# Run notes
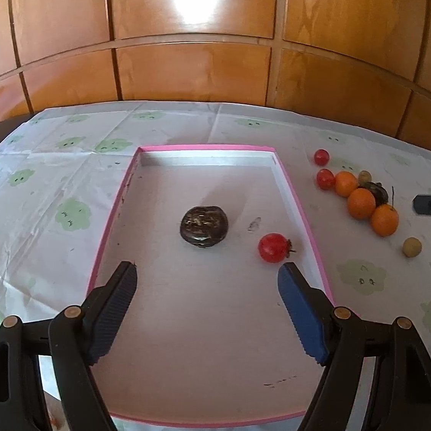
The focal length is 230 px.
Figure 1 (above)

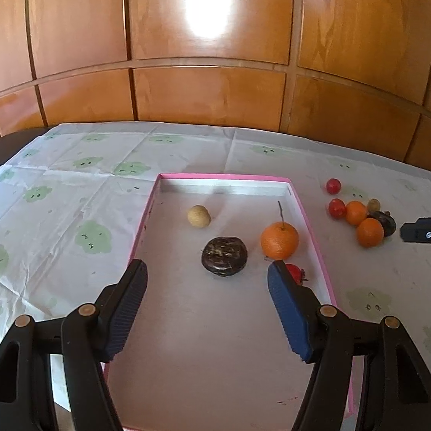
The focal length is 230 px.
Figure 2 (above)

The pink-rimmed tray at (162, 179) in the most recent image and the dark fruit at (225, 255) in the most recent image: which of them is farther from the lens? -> Between the pink-rimmed tray at (162, 179) in the most recent image and the dark fruit at (225, 255) in the most recent image, the more distant from the lens is the pink-rimmed tray.
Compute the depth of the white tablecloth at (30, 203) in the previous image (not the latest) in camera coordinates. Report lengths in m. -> The white tablecloth at (30, 203) in the previous image (not the latest) appears at a camera distance of 0.270 m.
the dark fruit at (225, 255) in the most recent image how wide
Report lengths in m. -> The dark fruit at (225, 255) in the most recent image is roughly 0.045 m across.
